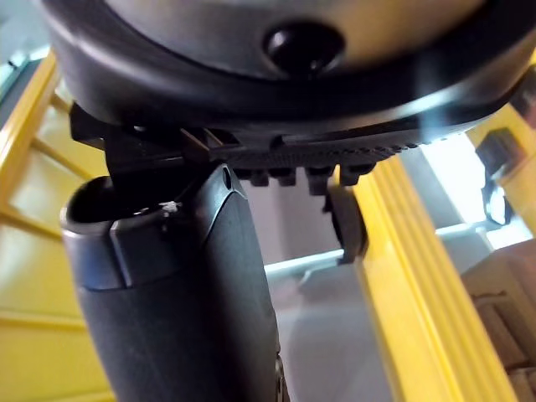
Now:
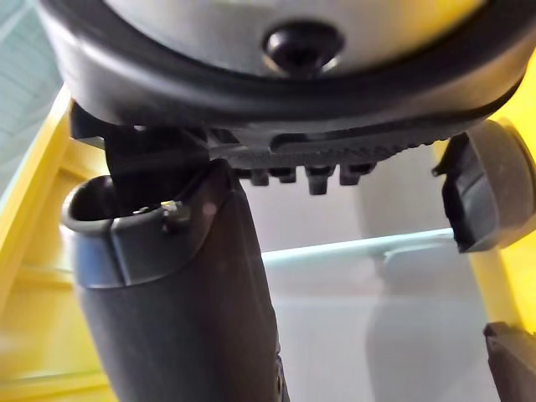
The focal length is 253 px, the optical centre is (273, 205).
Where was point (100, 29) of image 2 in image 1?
on the gripper
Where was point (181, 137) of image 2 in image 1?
on the gripper
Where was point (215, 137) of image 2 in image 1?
on the gripper
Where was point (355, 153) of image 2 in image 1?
on the gripper
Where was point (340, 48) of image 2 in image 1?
on the gripper
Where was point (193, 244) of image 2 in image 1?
on the gripper
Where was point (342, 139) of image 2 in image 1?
on the gripper
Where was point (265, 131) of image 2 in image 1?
on the gripper
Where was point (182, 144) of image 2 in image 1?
on the gripper
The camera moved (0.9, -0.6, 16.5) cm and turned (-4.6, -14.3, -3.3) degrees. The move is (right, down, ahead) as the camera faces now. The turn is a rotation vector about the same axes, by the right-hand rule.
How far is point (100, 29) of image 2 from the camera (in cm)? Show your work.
Match in image 1: it moves with the camera, so can't triangulate
Depth ≈ 4.8 cm
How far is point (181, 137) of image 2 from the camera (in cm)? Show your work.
Match in image 1: it moves with the camera, so can't triangulate
Depth ≈ 6.2 cm
